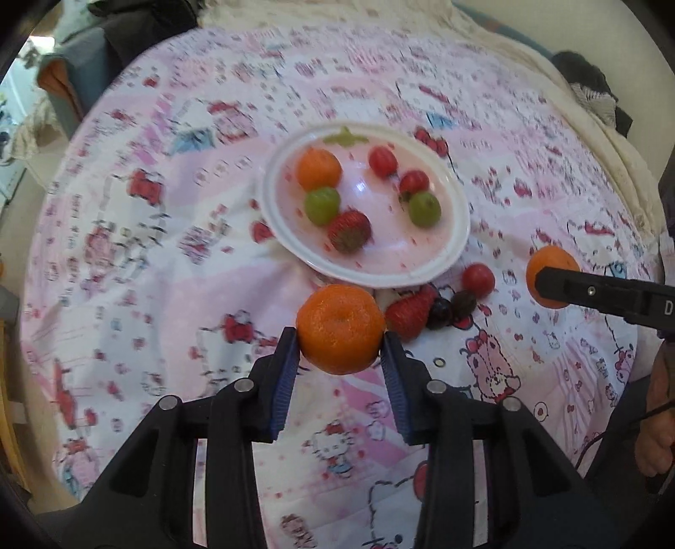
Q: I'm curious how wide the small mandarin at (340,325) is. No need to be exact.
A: approximately 4 cm
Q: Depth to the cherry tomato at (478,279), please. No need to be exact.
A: approximately 20 cm
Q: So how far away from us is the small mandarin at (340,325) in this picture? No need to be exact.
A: approximately 11 cm
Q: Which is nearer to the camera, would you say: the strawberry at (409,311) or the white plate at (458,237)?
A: the strawberry
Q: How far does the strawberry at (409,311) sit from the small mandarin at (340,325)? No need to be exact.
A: approximately 9 cm
